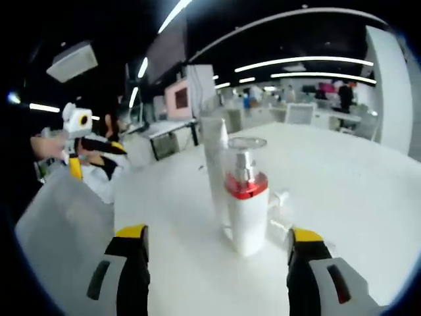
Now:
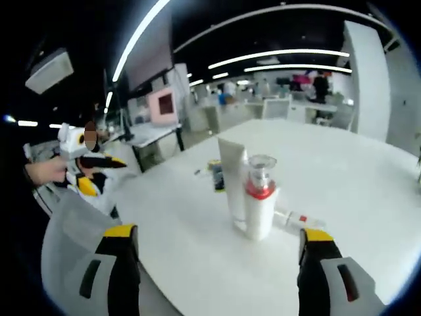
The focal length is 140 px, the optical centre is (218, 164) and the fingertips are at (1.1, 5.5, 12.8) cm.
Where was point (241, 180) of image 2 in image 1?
[221, 170]
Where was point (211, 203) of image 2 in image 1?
[205, 205]
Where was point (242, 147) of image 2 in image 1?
[221, 123]
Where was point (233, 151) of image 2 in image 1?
[214, 130]
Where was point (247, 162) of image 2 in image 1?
[226, 145]
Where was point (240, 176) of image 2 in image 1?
[220, 164]
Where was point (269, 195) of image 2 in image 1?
[257, 192]
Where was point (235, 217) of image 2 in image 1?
[223, 223]
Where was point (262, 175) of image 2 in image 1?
[246, 162]
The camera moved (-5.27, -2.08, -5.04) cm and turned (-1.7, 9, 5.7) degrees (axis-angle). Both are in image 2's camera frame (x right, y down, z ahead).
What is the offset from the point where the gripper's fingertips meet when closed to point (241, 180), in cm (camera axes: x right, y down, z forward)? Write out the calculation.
Same point in image 1: (221, 170)
Lens distortion: small
Without the rotation = (221, 170) rotated by (1.7, -9, -5.7) degrees = (199, 167)
Shift in x = 199 − 241 = -42 px
Pixels from centre = 199 − 218 = -19 px
Depth = (focal length × move right − pixels from centre × move ahead) / shift = (140 × (-5.27) − (-19) × (-5.04)) / (-42) = (-737.8 − 95.76) / (-42) = -833.56 / (-42) = 19.8 cm
Right of the camera = (x − centre x) × depth / focal length = (241 − 218) × 19.8 / 140 = 3.3 cm
Down from the camera = (y − centre y) × depth / focal length = (180 − 164) × 19.8 / 140 = 2.3 cm
Offset = (right, down, depth) − fingertips = (3.3, 2.3, 19.8) − (1.1, 5.5, 12.8) = (2.2, -3.2, 7.0) cm
If I closed now, would that point be between the fingertips? no
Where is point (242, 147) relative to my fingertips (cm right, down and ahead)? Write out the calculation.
Same point in image 1: (221, 123)
Lens distortion: small
Without the rotation = (221, 123) rotated by (1.7, -9, -5.7) degrees = (194, 119)
Shift in x = 194 − 242 = -48 px
Pixels from centre = 194 − 218 = -24 px
Depth = (focal length × move right − pixels from centre × move ahead) / shift = (140 × (-5.27) − (-24) × (-5.04)) / (-48) = (-737.8 − 120.96) / (-48) = -858.76 / (-48) = 17.9 cm
Right of the camera = (x − centre x) × depth / focal length = (242 − 218) × 17.9 / 140 = 3.1 cm
Down from the camera = (y − centre y) × depth / focal length = (147 − 164) × 17.9 / 140 = -2.2 cm
Offset = (right, down, depth) − fingertips = (3.1, -2.2, 17.9) − (1.1, 5.5, 12.8) = (2.0, -7.7, 5.1) cm
If I closed now, would that point be between the fingertips? no
